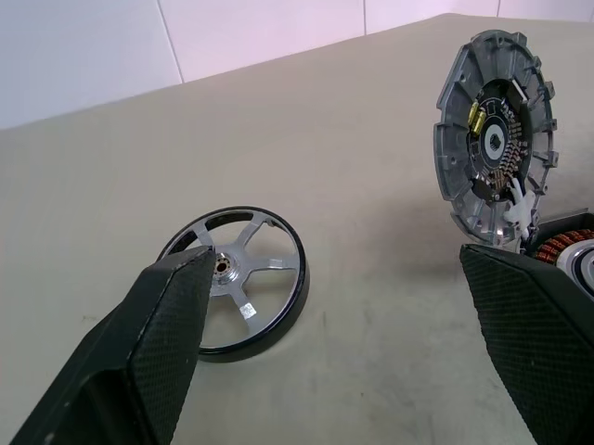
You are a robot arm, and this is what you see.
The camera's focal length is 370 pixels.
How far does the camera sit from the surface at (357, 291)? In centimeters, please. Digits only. 20.1
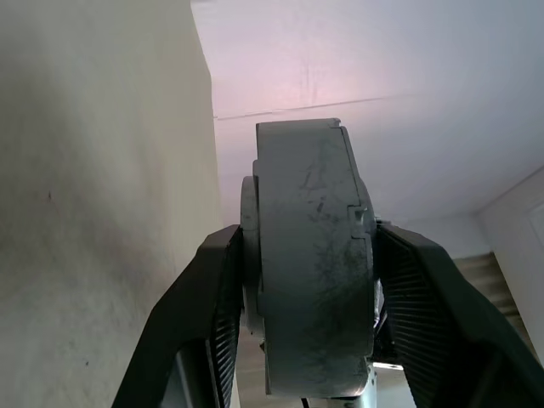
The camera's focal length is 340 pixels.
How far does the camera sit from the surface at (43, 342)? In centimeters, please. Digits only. 13.5
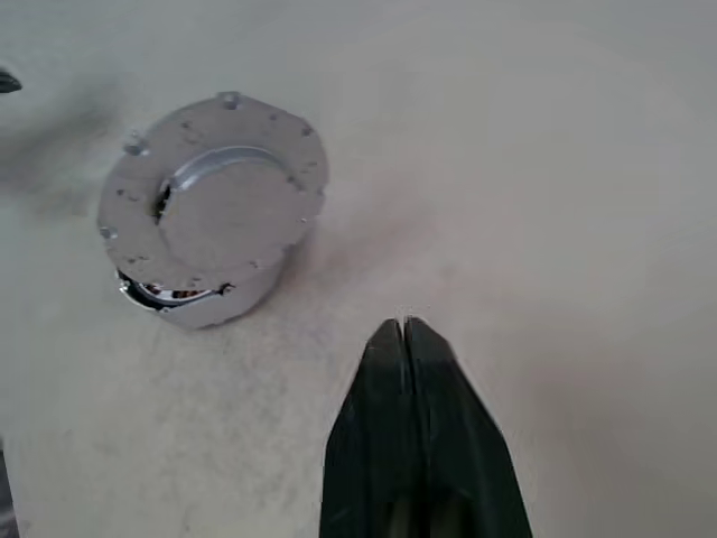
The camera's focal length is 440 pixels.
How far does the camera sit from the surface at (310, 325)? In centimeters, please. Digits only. 21.7
